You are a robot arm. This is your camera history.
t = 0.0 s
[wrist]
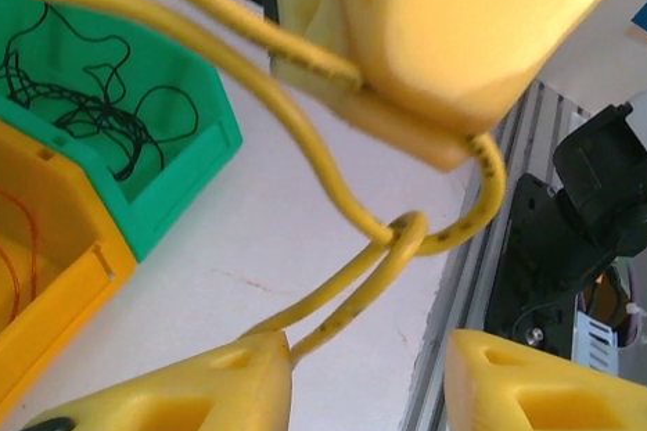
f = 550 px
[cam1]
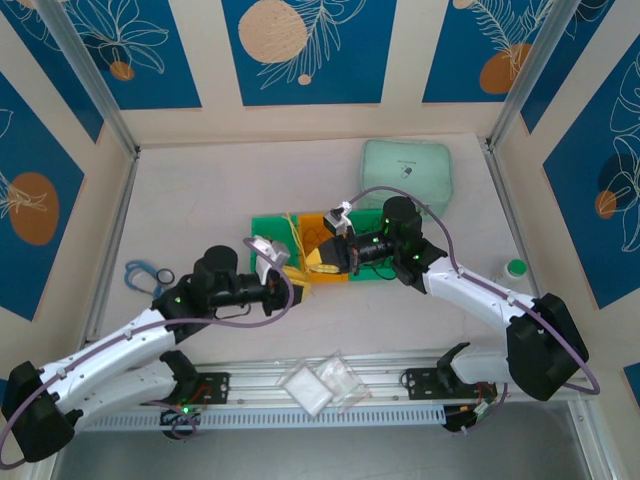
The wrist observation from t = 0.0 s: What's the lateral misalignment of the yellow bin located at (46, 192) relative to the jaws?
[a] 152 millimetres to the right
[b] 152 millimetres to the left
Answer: b
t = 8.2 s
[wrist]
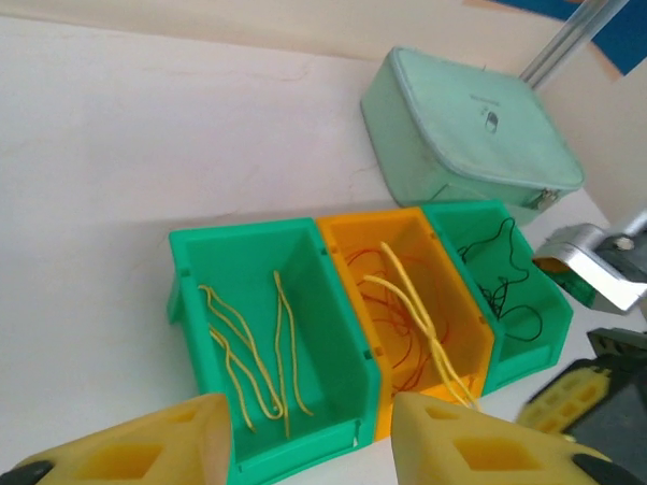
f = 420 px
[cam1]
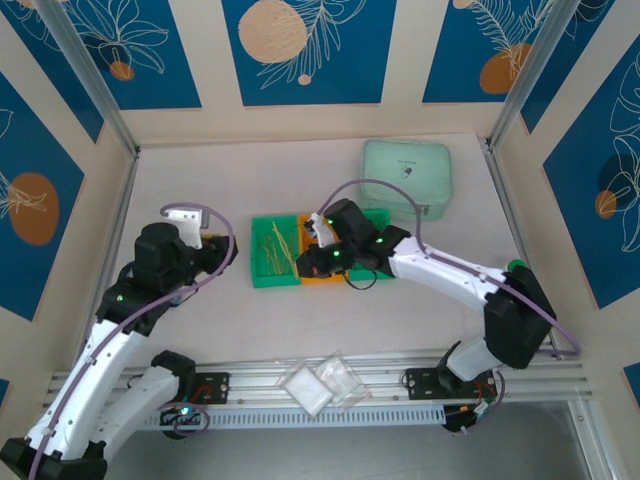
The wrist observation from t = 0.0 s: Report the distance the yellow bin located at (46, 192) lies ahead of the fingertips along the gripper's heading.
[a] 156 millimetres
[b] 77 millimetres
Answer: a
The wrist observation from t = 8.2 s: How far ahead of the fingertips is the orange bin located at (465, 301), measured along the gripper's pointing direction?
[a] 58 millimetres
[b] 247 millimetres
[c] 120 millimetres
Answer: b
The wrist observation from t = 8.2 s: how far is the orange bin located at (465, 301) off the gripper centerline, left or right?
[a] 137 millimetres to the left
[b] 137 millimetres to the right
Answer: b
